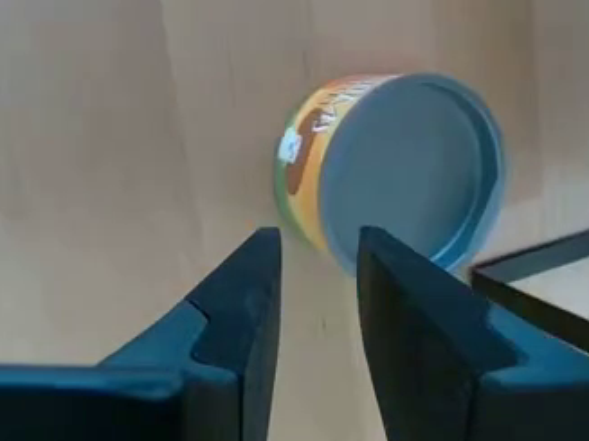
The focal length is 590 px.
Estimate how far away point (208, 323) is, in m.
0.068
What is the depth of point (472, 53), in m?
0.214
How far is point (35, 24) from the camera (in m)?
0.157
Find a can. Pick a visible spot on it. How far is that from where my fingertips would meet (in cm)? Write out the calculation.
Where the fingertips would meet: pixel (315, 251), depth: about 11.0 cm
Can: pixel (389, 152), depth: about 17.0 cm
Forward = object depth - fingertip depth = 17.0 - 11.0 = 6.0 cm
Right of the fingertips: about 2.7 cm
Down from the fingertips: about -1.8 cm
Total distance = sqrt(forward^2 + right^2 + down^2) = sqrt(6.0^2 + 2.7^2 + (-1.8)^2) = 6.8 cm
